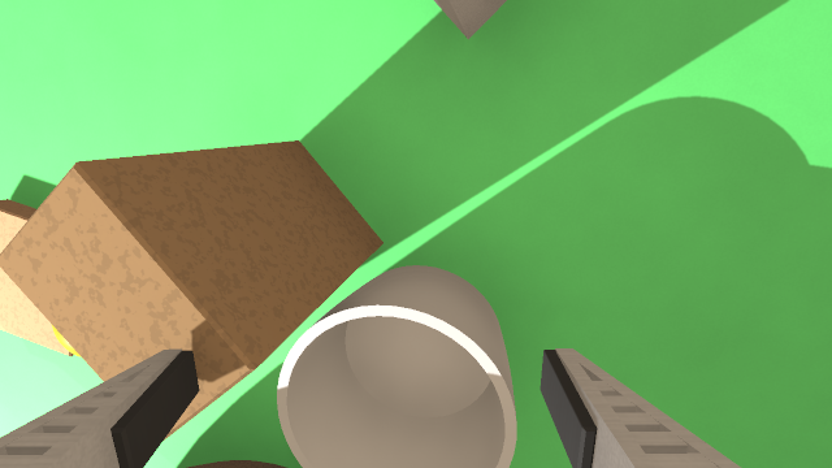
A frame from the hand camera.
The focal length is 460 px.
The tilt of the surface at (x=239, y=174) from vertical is 0 degrees.
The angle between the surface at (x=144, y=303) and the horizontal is 0 degrees.
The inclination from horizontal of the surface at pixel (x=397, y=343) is 0 degrees.
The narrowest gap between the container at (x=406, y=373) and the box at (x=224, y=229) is 0.4 cm.
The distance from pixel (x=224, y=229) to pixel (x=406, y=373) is 11.0 cm.
